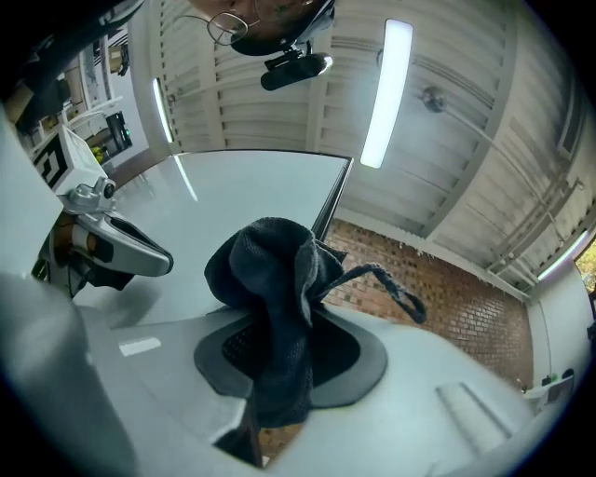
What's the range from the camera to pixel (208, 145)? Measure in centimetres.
184.7 centimetres
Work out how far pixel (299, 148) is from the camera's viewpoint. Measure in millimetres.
1426 millimetres
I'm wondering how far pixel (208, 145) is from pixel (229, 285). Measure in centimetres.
268.3 centimetres
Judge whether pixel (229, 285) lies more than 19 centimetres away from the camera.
No
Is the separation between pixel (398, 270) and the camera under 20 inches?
No
